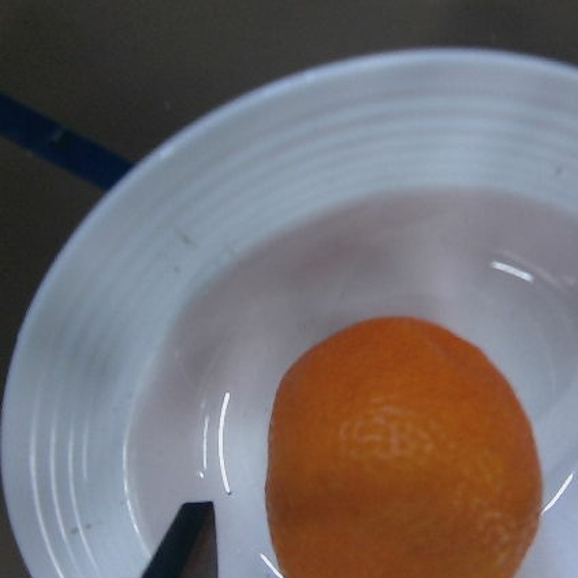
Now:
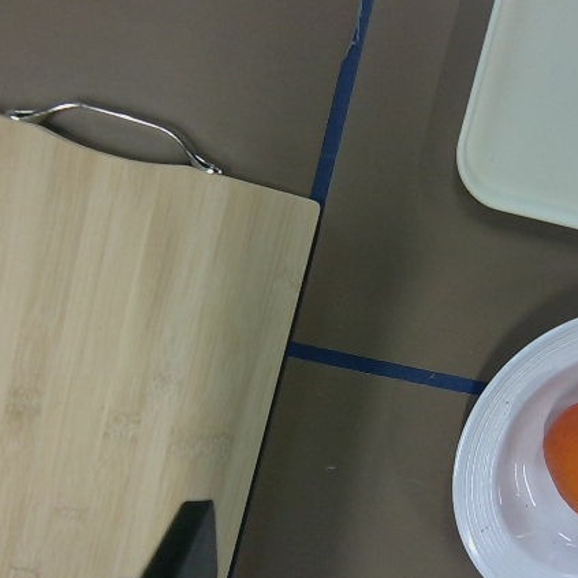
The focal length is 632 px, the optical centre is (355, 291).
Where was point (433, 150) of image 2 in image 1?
out of view
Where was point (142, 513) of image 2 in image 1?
out of view
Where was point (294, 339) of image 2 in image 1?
out of view
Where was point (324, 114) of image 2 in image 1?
out of view
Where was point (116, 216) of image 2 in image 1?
out of view
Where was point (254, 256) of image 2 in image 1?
out of view
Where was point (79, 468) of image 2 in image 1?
out of view
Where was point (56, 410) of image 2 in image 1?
out of view
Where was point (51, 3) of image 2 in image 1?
out of view
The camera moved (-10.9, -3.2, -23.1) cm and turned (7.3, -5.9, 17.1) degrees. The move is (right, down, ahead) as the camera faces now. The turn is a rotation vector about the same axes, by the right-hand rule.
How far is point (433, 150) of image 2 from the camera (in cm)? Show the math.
In image 1: out of view, so can't triangulate
Estimated depth ≈ 39.7 cm
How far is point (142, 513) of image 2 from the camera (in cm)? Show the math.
In image 1: out of view, so can't triangulate
Estimated depth ≈ 40.4 cm
